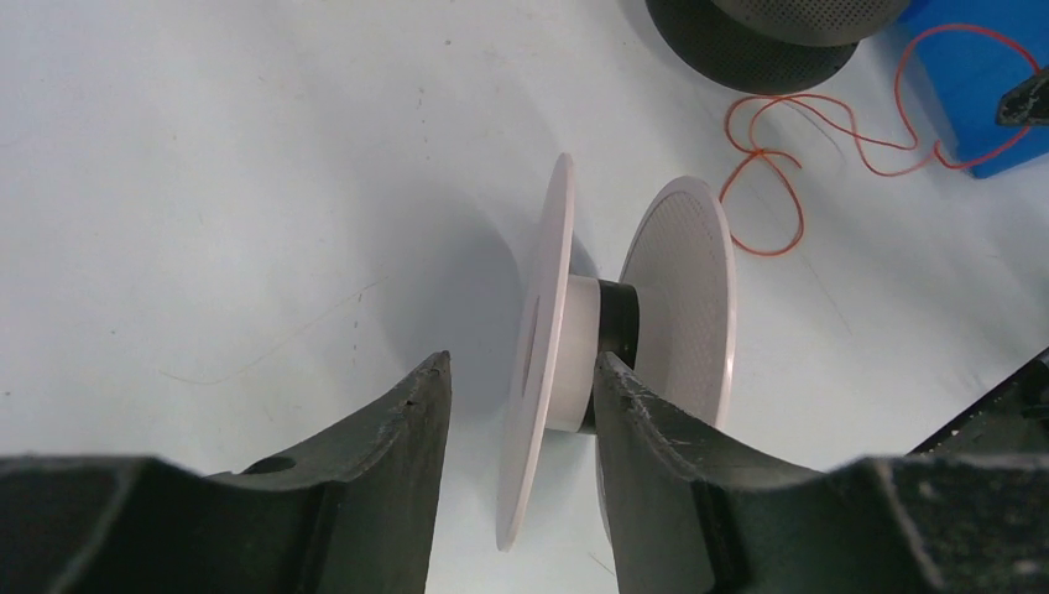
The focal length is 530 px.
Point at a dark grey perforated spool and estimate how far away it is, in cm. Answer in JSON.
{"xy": [758, 64], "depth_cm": 41.5}
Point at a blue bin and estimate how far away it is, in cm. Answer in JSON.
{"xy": [974, 67], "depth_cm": 41.8}
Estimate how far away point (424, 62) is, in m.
0.417
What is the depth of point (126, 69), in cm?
39.4
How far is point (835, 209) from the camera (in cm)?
42.5
